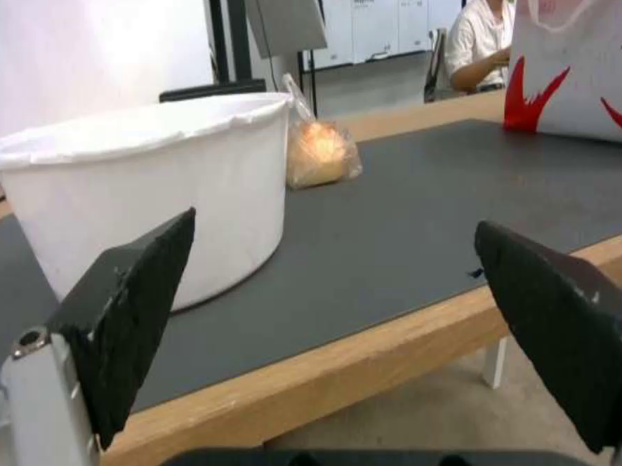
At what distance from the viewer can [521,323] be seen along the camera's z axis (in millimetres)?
99

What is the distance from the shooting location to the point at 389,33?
9.967ft

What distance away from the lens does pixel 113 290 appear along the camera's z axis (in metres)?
0.083

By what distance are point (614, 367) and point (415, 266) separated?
0.639ft

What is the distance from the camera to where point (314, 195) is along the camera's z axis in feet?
1.357

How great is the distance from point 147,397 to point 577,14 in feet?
1.883

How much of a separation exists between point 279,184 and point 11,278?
26.7cm

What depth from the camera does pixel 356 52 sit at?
2959 mm

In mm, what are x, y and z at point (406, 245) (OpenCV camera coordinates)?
(83, 8, 293)

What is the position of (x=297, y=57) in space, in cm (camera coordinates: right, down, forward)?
(-10.5, -103.2, 264.7)

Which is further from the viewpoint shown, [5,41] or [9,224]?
[5,41]

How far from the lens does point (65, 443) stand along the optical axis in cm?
5.9

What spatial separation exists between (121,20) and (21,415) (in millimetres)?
780

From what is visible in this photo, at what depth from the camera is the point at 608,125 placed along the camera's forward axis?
1.438 ft

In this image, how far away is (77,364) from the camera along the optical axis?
7.3 centimetres

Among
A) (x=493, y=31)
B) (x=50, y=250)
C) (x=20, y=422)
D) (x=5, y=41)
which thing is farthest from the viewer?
(x=493, y=31)

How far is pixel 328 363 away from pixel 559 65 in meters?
0.488

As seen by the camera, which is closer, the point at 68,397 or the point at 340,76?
the point at 68,397

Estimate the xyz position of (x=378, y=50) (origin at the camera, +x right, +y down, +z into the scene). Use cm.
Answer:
(61.0, -122.8, 303.1)

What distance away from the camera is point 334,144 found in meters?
0.429

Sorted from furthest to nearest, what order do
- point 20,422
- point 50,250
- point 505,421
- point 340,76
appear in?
1. point 340,76
2. point 505,421
3. point 50,250
4. point 20,422

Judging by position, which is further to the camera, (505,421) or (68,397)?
(505,421)

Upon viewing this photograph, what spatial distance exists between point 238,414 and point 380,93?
334.0cm
